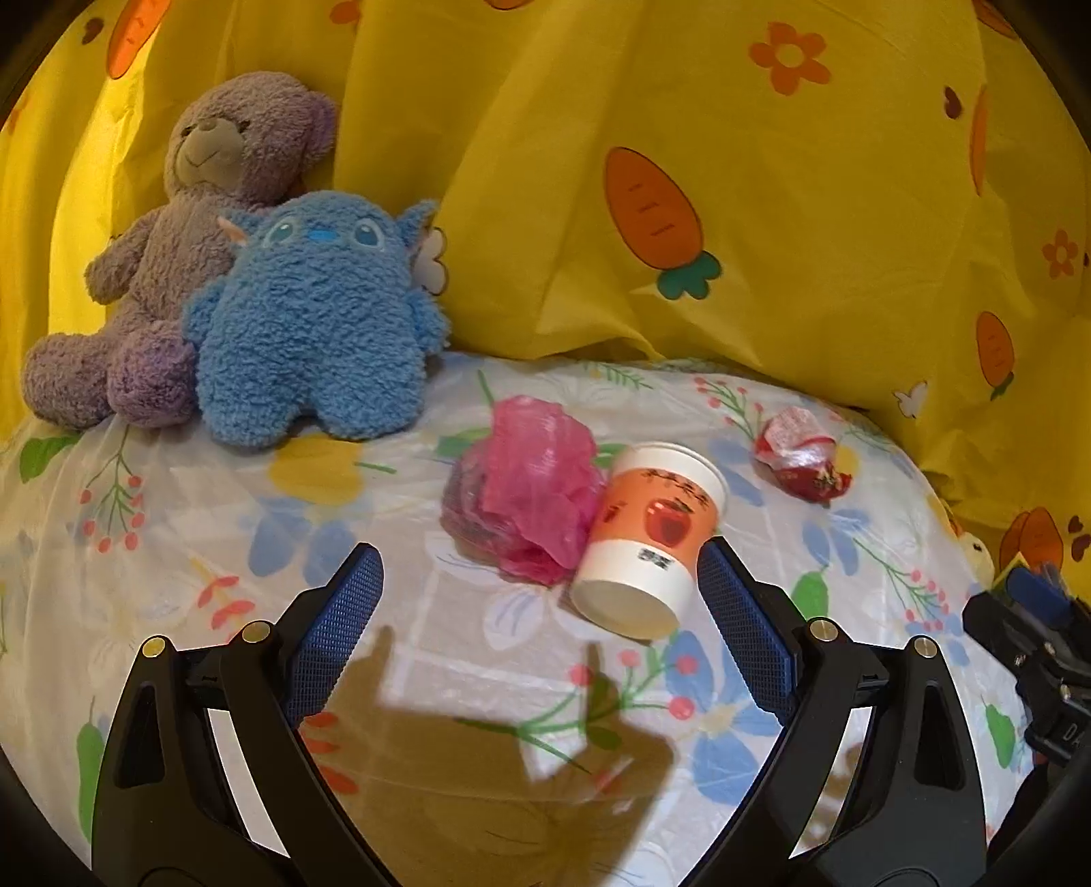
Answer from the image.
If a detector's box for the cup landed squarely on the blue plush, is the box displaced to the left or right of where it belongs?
left
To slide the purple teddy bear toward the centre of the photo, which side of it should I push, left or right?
left
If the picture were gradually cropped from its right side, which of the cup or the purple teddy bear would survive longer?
the purple teddy bear
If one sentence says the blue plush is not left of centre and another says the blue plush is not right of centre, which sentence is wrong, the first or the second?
the first
